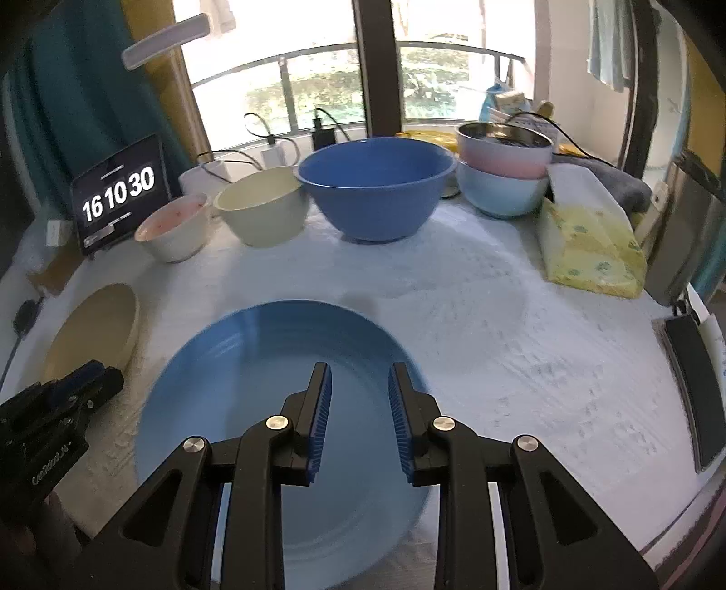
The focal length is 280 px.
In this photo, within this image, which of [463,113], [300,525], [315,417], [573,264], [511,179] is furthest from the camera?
[463,113]

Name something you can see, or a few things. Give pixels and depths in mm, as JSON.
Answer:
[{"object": "blue plate", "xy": [251, 378], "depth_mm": 179}, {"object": "pale blue bowl", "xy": [504, 186], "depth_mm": 251}, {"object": "tissue pack", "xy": [585, 245], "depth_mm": 189}, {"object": "large blue bowl", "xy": [376, 194], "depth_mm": 213}]

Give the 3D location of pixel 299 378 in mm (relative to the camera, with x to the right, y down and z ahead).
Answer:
(-41, 56, 182)

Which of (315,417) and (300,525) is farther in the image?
(300,525)

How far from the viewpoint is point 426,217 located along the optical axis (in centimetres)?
26.5

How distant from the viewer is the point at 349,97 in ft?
5.169

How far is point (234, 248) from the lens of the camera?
324mm

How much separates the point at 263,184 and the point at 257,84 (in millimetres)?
1750

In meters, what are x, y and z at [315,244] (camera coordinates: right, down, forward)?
(-0.049, -0.058, 0.306)

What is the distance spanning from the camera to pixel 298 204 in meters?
0.284

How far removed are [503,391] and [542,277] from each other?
13.3 centimetres

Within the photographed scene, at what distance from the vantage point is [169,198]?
1.322 feet

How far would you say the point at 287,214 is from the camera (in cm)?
28.1

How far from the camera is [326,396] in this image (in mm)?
101

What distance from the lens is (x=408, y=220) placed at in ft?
0.818

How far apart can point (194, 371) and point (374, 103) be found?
537 mm

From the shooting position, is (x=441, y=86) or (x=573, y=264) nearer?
(x=573, y=264)

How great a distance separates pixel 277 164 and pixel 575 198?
399 mm
